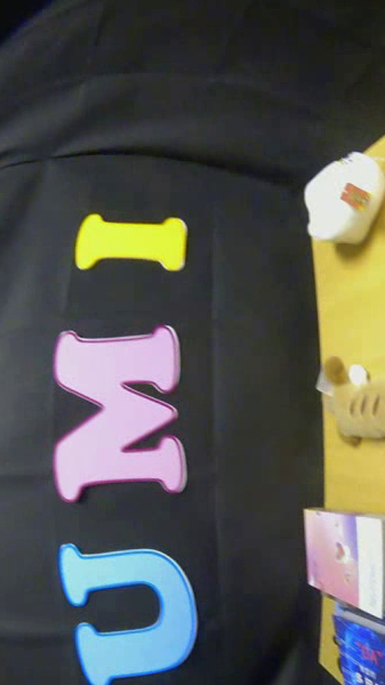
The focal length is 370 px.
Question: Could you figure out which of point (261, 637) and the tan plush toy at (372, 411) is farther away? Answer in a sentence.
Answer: Of point (261, 637) and the tan plush toy at (372, 411), the more remote from the camera is point (261, 637).

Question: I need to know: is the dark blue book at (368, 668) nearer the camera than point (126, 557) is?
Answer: yes

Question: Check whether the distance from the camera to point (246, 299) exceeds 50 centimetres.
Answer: yes

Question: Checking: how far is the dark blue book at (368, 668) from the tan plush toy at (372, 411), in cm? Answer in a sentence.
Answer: The estimated distance from the tan plush toy at (372, 411) to the dark blue book at (368, 668) is 44.8 centimetres.

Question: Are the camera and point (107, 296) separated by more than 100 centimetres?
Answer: no

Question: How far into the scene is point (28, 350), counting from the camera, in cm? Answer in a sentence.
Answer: Relative to the camera, point (28, 350) sits at a depth of 76.0 centimetres.

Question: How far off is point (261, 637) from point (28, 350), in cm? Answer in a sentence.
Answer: The 3D distance between point (28, 350) and point (261, 637) comes to 88.8 centimetres.

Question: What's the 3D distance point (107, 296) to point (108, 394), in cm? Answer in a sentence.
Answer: Taking depth into account, point (107, 296) and point (108, 394) are 22.2 centimetres apart.

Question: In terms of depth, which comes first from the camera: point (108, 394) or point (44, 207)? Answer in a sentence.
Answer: Weighing point (108, 394) against point (44, 207) for camera distance, the nearer is point (108, 394).

